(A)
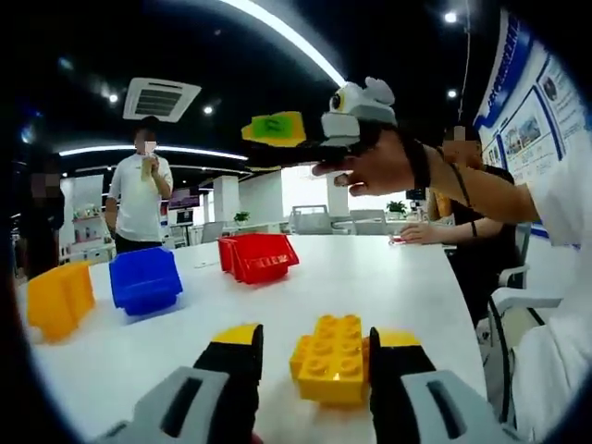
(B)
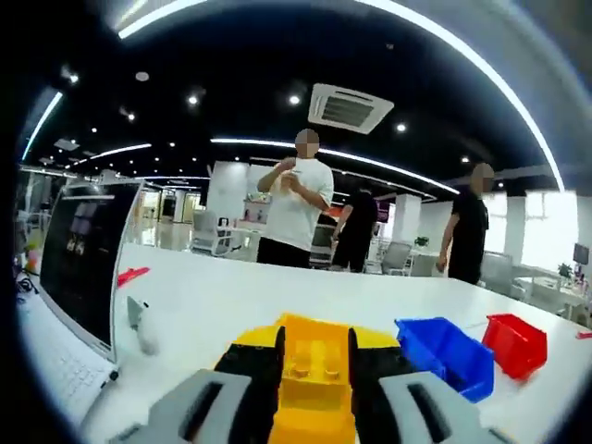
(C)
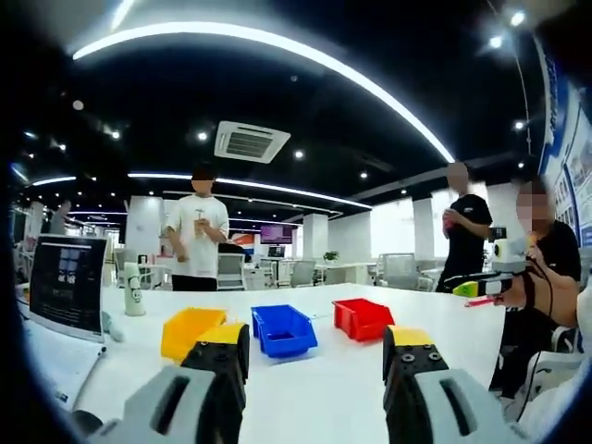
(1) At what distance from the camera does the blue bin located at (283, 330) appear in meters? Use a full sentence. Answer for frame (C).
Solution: The camera's distance to the blue bin located at (283, 330) comes out to 0.49m.
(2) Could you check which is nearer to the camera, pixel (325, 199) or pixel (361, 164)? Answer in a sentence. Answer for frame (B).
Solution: Of pixel (325, 199) and pixel (361, 164), the lower depth value goes to pixel (325, 199).
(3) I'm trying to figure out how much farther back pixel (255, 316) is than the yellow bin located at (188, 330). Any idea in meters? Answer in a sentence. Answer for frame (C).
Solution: Along the optical axis, pixel (255, 316) is offset behind the yellow bin located at (188, 330) by 0.10m.
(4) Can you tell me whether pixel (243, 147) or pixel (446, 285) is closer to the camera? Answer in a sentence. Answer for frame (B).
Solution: For pixel (243, 147) versus pixel (446, 285), closer to the camera is pixel (446, 285).
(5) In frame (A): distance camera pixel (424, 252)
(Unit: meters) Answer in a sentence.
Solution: From where the picture was taken, pixel (424, 252) is about 0.49m away.
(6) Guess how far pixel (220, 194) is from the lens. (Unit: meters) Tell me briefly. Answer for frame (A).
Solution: Pixel (220, 194) lies at roughly 5.27m from the camera.
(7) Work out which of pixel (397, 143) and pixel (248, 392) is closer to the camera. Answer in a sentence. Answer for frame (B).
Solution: From the camera's viewpoint, the closer of pixel (397, 143) and pixel (248, 392) is pixel (248, 392).
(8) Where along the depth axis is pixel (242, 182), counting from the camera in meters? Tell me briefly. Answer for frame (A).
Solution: Pixel (242, 182) sits 5.70m from the camera.
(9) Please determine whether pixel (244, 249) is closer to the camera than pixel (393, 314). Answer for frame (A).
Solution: No
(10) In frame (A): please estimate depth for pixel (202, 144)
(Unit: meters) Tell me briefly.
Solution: In camera coordinates, pixel (202, 144) has a depth of 3.50m.
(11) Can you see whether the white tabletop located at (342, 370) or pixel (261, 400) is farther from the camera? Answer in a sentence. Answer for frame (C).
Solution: Of the white tabletop located at (342, 370) and pixel (261, 400), the one sitting further away is the white tabletop located at (342, 370).
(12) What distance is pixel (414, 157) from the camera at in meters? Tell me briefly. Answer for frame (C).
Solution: The camera sees pixel (414, 157) at a depth of 3.18m.
